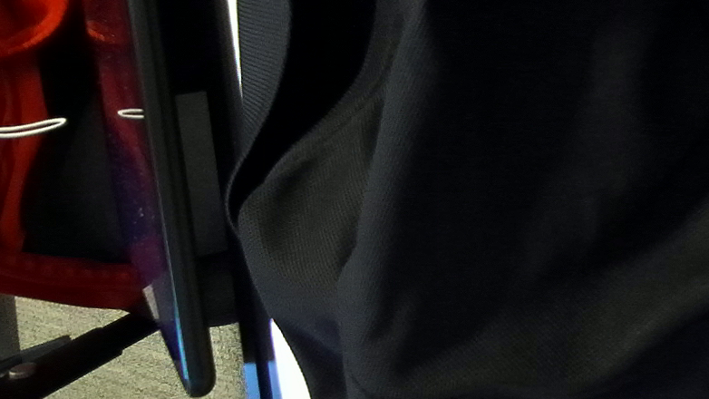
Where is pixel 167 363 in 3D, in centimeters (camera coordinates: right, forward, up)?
(-35.9, 200.8, -32.2)

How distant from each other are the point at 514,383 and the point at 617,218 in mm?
40

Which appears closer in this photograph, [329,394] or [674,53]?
[674,53]

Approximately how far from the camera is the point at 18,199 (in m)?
0.954

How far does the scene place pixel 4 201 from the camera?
3.124 feet

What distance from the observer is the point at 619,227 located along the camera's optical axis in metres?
0.189

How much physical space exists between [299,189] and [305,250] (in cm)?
1.6

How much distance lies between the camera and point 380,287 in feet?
0.610

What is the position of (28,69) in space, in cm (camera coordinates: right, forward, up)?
(-28.0, 89.7, 11.6)

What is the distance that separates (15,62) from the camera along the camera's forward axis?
0.889m

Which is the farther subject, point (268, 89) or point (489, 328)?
point (268, 89)

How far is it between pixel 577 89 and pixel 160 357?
1.922 m

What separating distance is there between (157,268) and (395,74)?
0.216 m

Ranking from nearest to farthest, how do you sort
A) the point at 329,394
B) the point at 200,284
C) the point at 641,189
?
the point at 641,189 → the point at 329,394 → the point at 200,284

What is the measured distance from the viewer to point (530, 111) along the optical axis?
0.563ft

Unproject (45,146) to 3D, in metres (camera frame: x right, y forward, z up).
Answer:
(-0.280, 0.950, 0.051)

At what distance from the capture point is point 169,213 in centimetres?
32.4

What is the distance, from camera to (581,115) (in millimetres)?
175

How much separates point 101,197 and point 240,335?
611 millimetres

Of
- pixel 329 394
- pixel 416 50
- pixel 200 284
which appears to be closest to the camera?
pixel 416 50

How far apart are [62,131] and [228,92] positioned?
0.661 metres

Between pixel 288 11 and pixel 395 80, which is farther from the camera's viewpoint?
pixel 288 11

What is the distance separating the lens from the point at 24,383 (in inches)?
38.35
